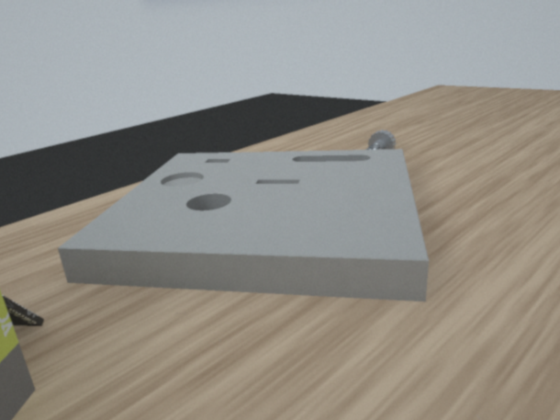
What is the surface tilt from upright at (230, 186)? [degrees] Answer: about 90 degrees
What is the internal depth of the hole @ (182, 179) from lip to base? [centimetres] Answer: about 0.4 centimetres
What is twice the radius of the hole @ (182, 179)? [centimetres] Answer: about 3.2 centimetres
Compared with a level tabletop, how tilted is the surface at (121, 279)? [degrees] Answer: about 90 degrees
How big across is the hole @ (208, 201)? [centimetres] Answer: about 2.9 centimetres
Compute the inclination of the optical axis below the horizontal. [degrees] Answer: about 23 degrees
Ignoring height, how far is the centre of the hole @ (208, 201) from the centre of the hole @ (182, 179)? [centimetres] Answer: about 5.7 centimetres
